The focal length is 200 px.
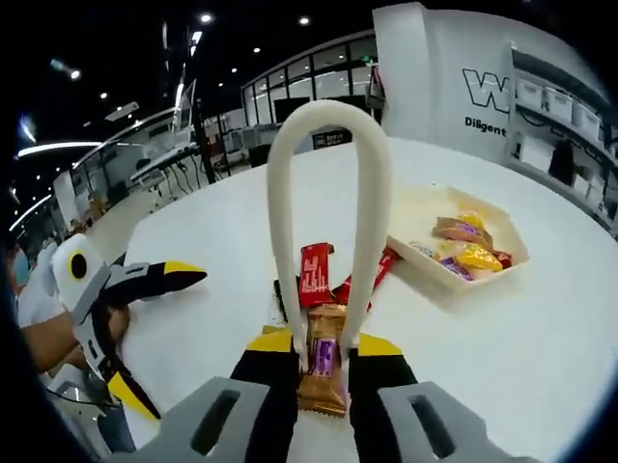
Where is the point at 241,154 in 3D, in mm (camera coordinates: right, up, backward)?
(-1626, 1781, -3705)

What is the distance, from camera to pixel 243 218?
1.061 feet

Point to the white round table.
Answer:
(541, 357)

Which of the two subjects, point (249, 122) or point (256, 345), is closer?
point (256, 345)

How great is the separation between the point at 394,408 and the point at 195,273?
199mm

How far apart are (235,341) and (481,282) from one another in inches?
8.80

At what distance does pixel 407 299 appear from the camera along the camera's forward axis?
0.558 ft

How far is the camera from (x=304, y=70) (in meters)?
3.116

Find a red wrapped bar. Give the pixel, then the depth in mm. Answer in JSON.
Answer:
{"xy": [315, 273], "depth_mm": 185}

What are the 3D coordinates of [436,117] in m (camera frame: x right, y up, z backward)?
(1.376, 1.475, -1.801)

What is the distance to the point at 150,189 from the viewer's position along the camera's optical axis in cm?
256.2

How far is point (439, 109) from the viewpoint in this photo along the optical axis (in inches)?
69.20

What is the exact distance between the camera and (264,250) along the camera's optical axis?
249 mm

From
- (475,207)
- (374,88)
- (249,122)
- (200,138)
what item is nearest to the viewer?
(475,207)

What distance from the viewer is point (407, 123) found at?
199.3 centimetres

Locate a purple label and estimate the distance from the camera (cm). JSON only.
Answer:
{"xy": [322, 371], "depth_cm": 10.2}

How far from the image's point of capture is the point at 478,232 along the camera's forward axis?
19.4 cm

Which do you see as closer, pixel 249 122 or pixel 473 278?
pixel 473 278

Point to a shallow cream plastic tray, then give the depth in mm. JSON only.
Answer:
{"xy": [410, 227], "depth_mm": 253}

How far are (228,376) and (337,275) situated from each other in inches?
5.57

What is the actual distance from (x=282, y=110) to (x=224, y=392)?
282.3 centimetres
